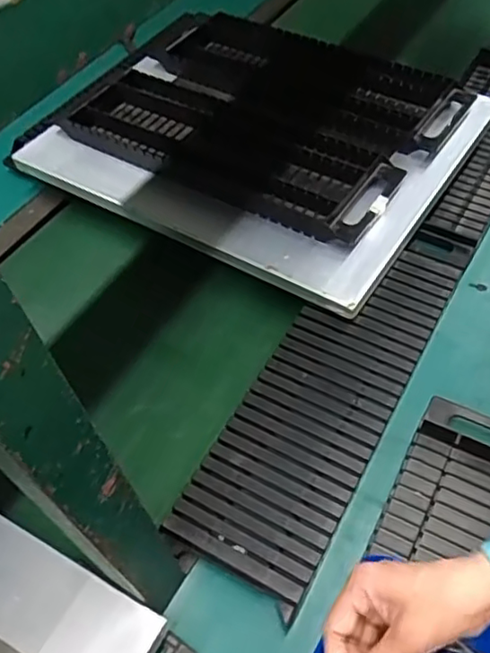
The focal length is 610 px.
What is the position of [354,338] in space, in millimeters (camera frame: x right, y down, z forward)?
(116, 13, 635)

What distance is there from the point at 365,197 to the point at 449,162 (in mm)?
146

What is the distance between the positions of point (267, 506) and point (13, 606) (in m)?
0.22

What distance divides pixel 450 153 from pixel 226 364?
1.301 ft

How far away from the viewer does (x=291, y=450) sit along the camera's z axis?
22.24 inches

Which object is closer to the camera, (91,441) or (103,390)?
(91,441)

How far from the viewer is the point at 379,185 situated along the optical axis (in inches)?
28.02

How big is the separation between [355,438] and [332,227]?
0.800 feet

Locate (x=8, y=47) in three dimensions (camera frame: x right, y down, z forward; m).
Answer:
(-0.088, -0.104, 0.234)

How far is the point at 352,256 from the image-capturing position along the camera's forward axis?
656 millimetres

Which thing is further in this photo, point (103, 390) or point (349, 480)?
point (103, 390)

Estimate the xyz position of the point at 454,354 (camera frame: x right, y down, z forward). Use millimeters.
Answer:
(229, 31, 646)

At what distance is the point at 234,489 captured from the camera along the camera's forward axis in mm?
546

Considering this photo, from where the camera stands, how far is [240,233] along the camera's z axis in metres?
0.70

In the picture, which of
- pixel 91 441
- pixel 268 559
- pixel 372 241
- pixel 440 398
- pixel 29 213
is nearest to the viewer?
pixel 91 441

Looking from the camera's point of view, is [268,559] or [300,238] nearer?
[268,559]

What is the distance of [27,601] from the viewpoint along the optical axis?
0.49 meters

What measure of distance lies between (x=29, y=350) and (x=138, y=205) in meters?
0.53

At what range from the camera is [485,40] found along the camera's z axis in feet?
3.60

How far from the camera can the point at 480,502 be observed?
55.2 centimetres

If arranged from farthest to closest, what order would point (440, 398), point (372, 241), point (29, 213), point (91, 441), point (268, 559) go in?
point (29, 213)
point (372, 241)
point (440, 398)
point (268, 559)
point (91, 441)

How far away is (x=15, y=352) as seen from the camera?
243 mm

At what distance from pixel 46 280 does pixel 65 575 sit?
1.322 feet
